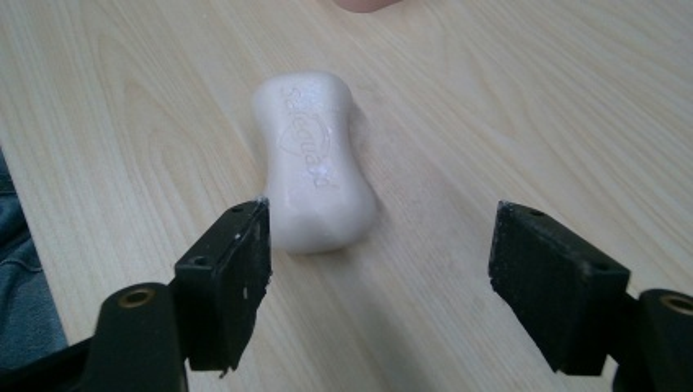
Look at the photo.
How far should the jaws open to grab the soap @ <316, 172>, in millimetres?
About 39 mm.
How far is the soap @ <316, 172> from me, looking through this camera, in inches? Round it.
It's roughly 6 in from the lens.
